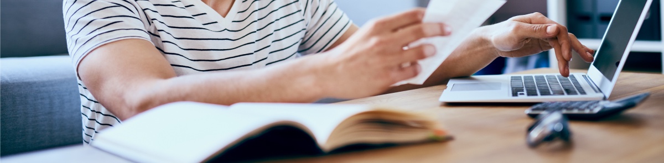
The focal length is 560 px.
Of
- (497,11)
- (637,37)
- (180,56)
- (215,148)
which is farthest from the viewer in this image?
(497,11)

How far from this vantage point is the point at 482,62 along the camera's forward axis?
1.05 m

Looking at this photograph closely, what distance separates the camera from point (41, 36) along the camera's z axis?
1789mm

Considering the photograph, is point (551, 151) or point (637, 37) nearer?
point (551, 151)

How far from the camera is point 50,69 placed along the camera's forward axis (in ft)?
4.79

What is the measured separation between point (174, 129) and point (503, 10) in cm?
254

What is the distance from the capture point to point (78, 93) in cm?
149

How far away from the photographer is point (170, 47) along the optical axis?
40.3 inches

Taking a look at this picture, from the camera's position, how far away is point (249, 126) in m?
0.49

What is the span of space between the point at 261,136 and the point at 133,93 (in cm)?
31

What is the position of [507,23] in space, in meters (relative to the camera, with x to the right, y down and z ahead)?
(0.30, -0.10, 0.96)

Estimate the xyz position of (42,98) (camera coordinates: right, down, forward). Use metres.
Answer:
(-0.72, 0.04, 1.39)

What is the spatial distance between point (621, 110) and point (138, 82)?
23.5 inches

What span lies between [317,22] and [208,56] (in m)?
0.32

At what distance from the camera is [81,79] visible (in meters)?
0.86

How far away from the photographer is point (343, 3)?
303 cm

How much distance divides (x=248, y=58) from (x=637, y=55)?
1.97 metres

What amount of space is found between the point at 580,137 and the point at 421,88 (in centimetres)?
46

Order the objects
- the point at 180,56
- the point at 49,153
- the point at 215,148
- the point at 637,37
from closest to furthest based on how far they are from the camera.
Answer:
the point at 215,148, the point at 180,56, the point at 49,153, the point at 637,37

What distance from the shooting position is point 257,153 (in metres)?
0.52

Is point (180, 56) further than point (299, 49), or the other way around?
point (299, 49)

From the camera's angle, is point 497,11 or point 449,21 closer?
point 449,21

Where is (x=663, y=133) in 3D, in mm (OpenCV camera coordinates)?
(333, 53, 562)
